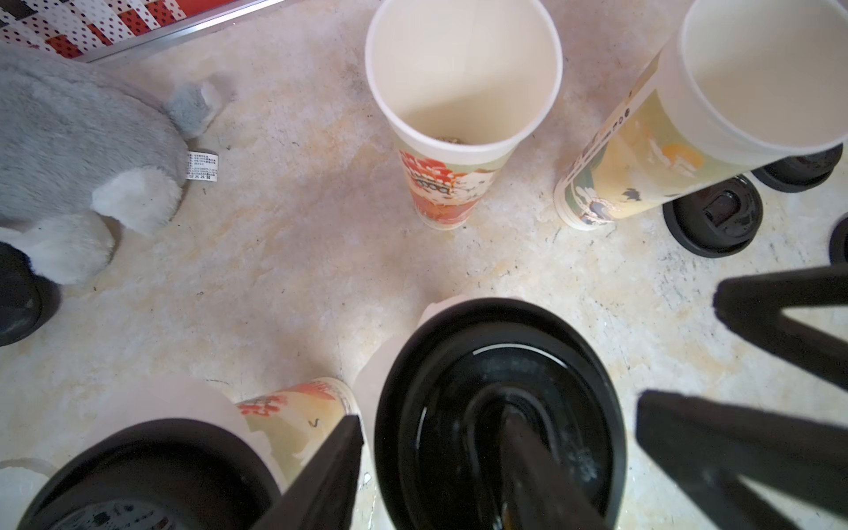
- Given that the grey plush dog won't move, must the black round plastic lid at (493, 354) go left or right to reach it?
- left
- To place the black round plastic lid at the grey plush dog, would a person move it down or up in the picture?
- up
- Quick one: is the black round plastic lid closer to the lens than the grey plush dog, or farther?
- closer
